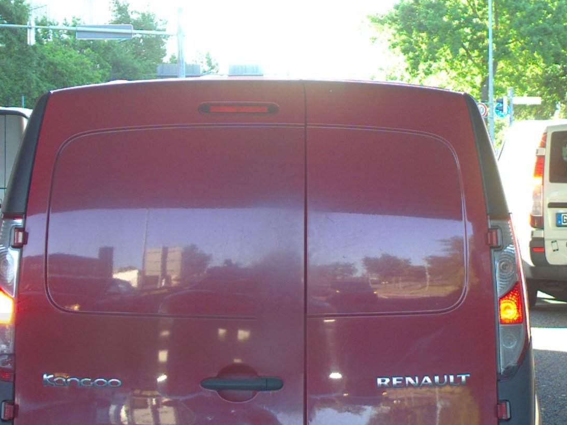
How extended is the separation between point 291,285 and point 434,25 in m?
68.8

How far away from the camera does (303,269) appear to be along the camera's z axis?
509 cm

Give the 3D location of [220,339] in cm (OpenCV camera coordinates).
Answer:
(-18, 36, 504)

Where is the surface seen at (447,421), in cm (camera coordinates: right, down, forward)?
(47, 60, 511)

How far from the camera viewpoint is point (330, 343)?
5.07 meters

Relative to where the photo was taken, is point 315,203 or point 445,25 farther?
point 445,25

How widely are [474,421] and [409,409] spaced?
19 centimetres

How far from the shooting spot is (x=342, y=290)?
5077mm

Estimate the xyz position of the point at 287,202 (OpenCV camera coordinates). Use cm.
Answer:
(1, -3, 509)

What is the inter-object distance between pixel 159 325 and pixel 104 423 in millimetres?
319

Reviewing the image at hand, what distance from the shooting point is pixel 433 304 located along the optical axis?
16.7ft

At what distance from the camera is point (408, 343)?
5.10m

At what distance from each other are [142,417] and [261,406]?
35 cm

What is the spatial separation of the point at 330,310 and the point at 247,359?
0.27 meters

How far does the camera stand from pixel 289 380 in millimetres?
5056

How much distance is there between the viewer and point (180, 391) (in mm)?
5060

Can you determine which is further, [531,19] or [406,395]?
[531,19]

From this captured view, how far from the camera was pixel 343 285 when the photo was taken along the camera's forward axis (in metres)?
5.08

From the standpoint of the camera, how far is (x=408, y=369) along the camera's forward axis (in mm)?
5105

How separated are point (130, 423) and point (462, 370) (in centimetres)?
97

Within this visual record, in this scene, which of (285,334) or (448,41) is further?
(448,41)
